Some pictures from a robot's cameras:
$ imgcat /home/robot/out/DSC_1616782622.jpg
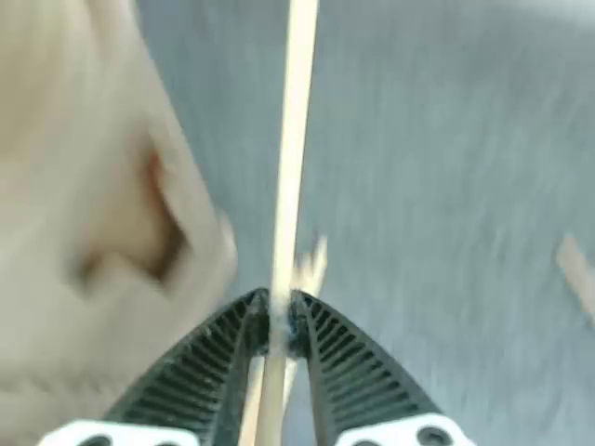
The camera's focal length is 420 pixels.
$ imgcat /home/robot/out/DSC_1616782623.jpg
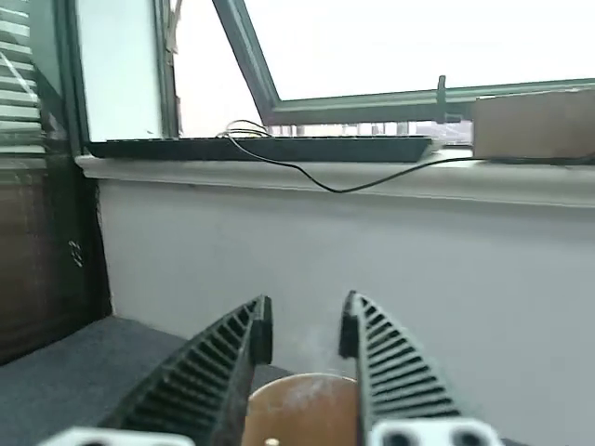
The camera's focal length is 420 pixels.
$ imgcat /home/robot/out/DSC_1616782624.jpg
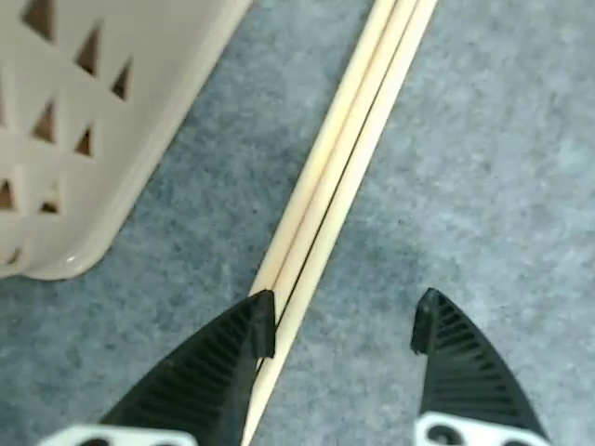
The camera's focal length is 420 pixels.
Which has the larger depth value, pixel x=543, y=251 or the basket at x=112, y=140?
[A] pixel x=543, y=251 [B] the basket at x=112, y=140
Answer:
A
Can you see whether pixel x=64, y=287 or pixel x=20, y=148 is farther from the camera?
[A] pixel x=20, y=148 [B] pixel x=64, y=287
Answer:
B
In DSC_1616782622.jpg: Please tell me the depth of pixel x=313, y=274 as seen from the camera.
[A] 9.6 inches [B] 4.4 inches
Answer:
A
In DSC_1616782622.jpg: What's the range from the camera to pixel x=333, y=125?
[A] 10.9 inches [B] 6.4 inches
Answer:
A
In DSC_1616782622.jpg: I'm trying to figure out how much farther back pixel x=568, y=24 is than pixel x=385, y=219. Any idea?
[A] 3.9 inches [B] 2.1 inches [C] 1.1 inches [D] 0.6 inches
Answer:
B
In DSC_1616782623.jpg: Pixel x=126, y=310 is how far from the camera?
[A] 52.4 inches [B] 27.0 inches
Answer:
B
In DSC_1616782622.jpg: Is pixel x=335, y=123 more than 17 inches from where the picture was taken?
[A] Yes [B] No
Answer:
B
